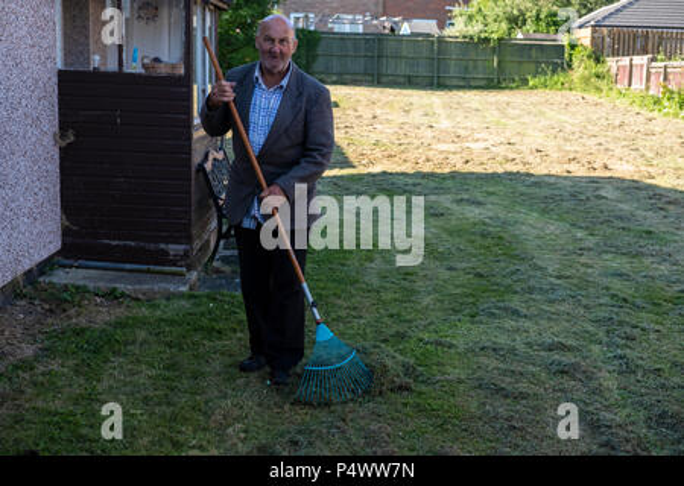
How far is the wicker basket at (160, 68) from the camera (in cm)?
731.2
